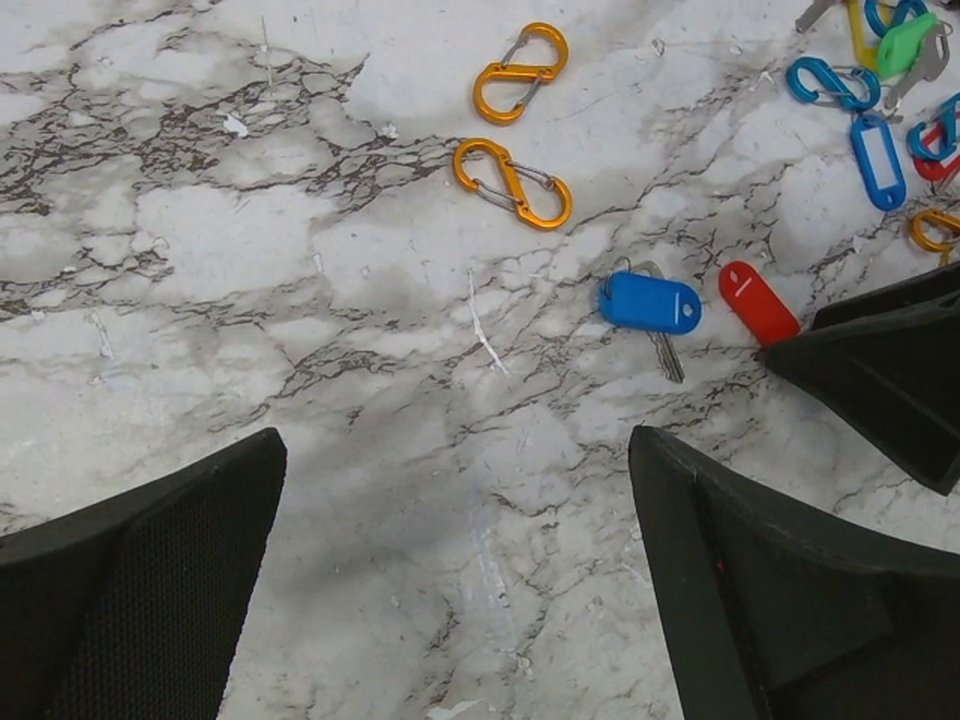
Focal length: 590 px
Operator: After going 20 inches forward, am I still short of the green tag at pixel (908, 42)? Yes or no?
Robot: no
Operator: After going 9 inches forward, am I still short of the red tag at pixel (758, 300)? Yes or no?
Robot: no
Operator: After going 2 inches forward, am I still short of the blue-tagged key at pixel (648, 300)? Yes or no?
Robot: yes
